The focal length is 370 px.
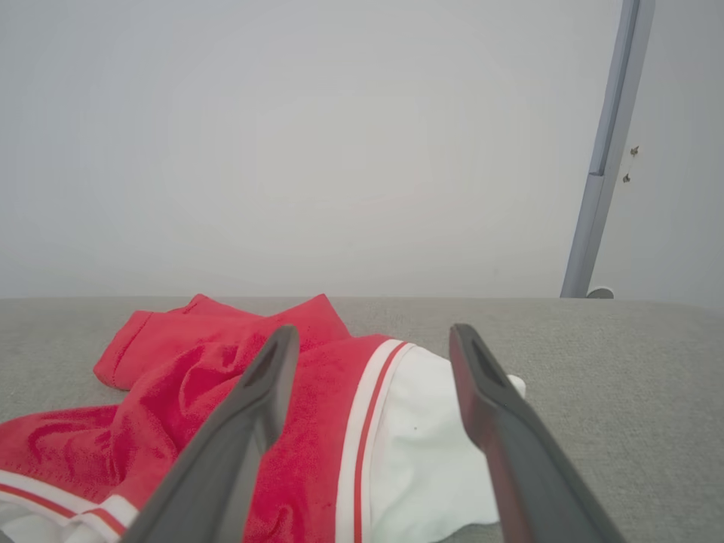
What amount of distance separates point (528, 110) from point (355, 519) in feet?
1.65

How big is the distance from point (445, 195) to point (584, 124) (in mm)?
203

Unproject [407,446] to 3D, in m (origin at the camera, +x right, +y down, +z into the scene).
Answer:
(0.026, 0.100, 0.212)

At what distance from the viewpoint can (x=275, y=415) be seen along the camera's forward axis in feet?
0.27

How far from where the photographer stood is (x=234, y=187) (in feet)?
1.78

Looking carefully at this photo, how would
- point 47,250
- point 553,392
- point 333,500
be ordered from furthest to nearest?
point 47,250 → point 553,392 → point 333,500

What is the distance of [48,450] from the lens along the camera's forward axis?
211 mm

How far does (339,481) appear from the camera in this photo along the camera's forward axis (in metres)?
0.20

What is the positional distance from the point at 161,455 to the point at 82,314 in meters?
0.34

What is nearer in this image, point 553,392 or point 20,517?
point 20,517

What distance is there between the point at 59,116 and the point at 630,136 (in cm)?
79.6

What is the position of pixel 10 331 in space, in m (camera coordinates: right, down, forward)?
(-0.407, 0.069, 0.419)

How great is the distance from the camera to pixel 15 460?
0.20 metres

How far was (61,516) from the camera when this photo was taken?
189 millimetres

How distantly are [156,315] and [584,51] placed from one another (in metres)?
0.57

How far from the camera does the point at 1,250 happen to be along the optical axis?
605mm

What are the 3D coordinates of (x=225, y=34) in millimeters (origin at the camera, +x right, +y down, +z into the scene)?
(-171, -297, 457)

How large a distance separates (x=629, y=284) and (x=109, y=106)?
831mm

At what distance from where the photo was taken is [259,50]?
464mm

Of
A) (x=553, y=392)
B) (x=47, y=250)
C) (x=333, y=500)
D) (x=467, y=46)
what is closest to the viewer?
(x=333, y=500)

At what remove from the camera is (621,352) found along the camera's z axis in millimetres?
313

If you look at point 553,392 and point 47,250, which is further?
point 47,250
